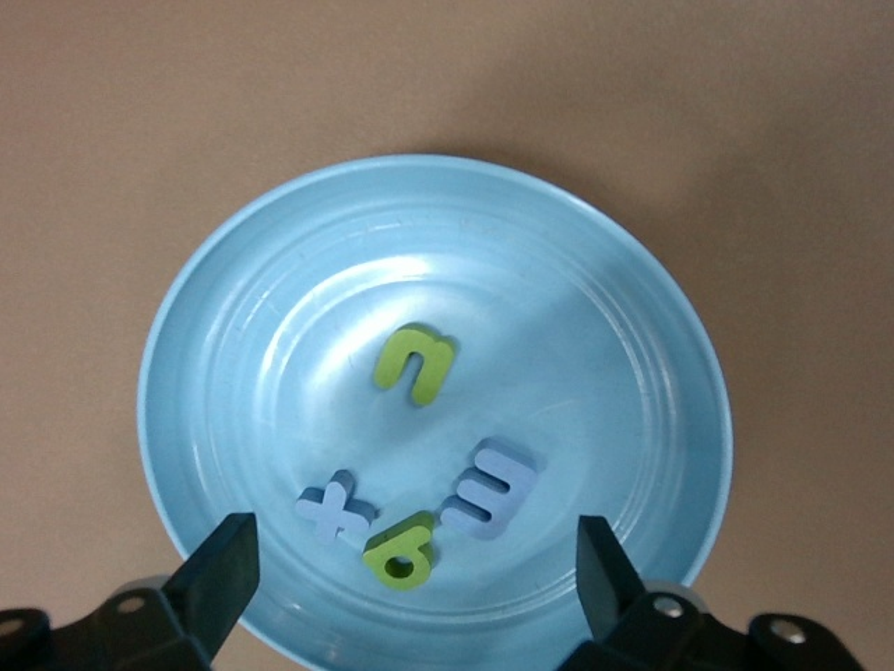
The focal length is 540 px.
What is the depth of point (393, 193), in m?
0.167
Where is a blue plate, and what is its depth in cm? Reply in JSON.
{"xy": [672, 351], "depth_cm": 16.9}
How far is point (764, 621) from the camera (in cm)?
10.0
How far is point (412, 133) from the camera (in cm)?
17.8
